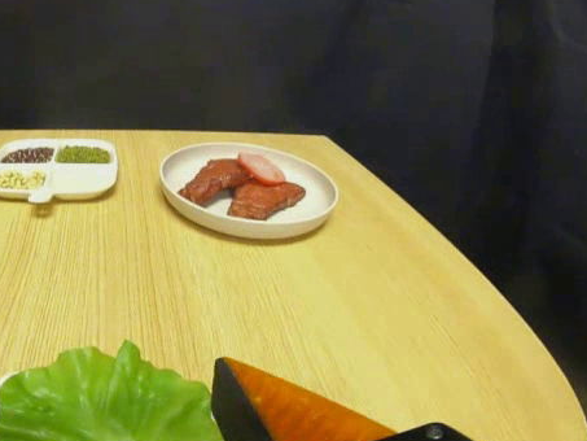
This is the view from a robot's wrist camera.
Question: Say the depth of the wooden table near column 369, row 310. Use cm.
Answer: 36.6

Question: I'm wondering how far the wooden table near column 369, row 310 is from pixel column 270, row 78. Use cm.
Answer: 54.9

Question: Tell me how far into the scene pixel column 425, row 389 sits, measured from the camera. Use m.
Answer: 0.291

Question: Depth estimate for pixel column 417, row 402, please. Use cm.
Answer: 27.7

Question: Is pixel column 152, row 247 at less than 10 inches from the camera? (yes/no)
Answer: no

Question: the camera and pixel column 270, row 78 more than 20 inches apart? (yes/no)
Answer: yes

